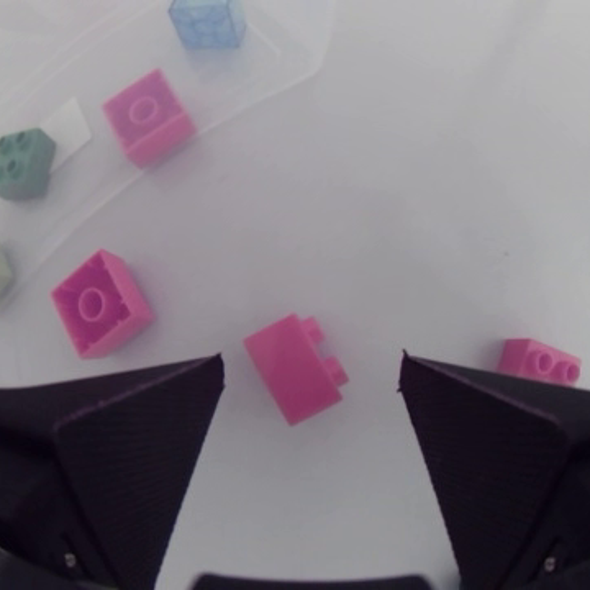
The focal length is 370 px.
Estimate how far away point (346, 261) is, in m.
0.148
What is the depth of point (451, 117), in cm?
16.0
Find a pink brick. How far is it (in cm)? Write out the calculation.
Position in the image: (302, 377)
Edge pixels: (274, 322), (322, 408)
Apparent size = √((322 − 274)² + (408 − 322)²) = 98 px
True size ≈ 3.1 cm
Distance from the camera = focal length × true size / apparent size = 370 × 3.1 / 98 = 11.7 cm
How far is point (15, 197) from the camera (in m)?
0.152
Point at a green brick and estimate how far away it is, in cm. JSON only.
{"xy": [18, 172], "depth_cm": 13.7}
